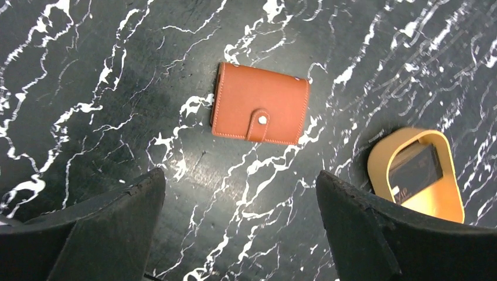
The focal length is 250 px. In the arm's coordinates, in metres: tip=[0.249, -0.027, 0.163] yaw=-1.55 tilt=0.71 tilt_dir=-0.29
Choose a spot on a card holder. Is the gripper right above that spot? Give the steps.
Card holder: at (259, 108)
Going straight down, the gripper lands at: (208, 131)
Gap right in the image ≈ 0.056 m
Gap up in the image ≈ 0.027 m
Image right, in the arm's axes = (cos(yaw), sin(yaw)) = (cos(-1.55), sin(-1.55)) = (0.021, -1.000)
Image up, in the arm's axes = (-sin(yaw), cos(yaw)) = (1.000, 0.021)
Move = gap right · image right + gap up · image up = 0.056 · (0.021, -1.000) + 0.027 · (1.000, 0.021) = (0.028, -0.055) m
New position = tip + move = (0.249, -0.027) + (0.028, -0.055) = (0.277, -0.082) m
Distance to move = √(0.028² + (-0.055)²) = 0.062 m
Lined up (within 0.02 m)? 0.062 ≥ 0.02, so no
